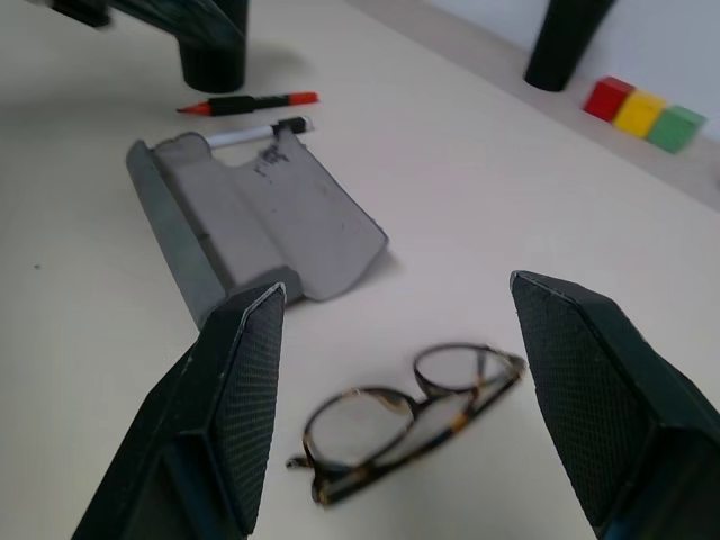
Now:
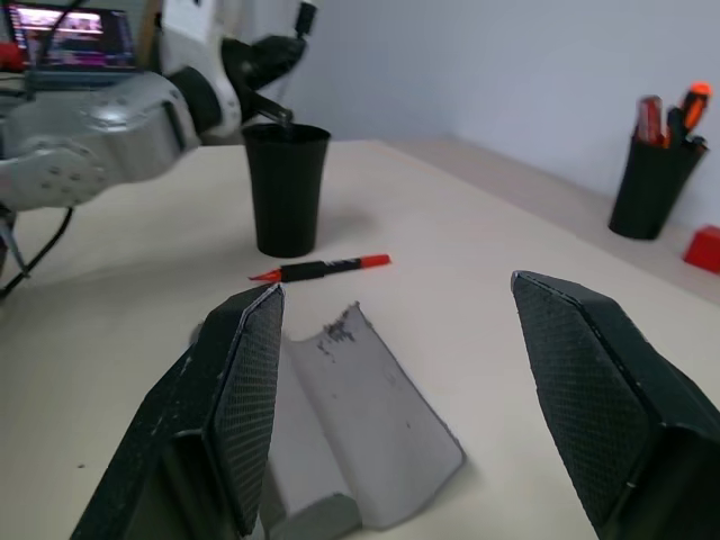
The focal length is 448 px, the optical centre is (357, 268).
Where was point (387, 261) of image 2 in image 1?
[315, 100]
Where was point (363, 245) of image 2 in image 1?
[291, 84]
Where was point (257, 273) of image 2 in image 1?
[184, 105]
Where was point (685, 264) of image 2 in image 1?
[584, 113]
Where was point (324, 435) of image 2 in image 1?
[267, 235]
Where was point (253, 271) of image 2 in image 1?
[180, 102]
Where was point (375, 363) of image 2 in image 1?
[309, 180]
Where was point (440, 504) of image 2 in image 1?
[367, 283]
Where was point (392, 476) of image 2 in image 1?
[327, 261]
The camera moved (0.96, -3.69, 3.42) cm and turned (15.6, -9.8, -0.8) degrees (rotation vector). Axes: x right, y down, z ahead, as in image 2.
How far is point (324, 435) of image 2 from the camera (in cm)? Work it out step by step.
Same point in image 1: (267, 235)
Lens distortion: small
With the camera's turn undone = (267, 235) rotated by (-15.6, 9.8, 0.8) degrees = (344, 357)
Parallax in y = 357 - 435 = -78 px
Pixels from centre = 357 - 268 = 89 px
Depth = (focal length · move down - pixels from centre · move ahead) / parallax = (448 · (-3.69) - 89 · 3.42) / (-78) = (-1653.12 - 304.38) / (-78) = -1957.5 / (-78) = 25.1 cm
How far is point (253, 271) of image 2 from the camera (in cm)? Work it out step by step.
Same point in image 1: (180, 102)
Lens distortion: small
With the camera's turn undone = (180, 102) rotated by (-15.6, 9.8, 0.8) degrees = (273, 234)
Parallax in y = 234 - 271 = -37 px
Pixels from centre = 234 - 268 = -34 px
Depth = (focal length · move down - pixels from centre · move ahead) / parallax = (448 · (-3.69) - (-34) · 3.42) / (-37) = (-1653.12 - (-116.28)) / (-37) = -1536.84 / (-37) = 41.5 cm
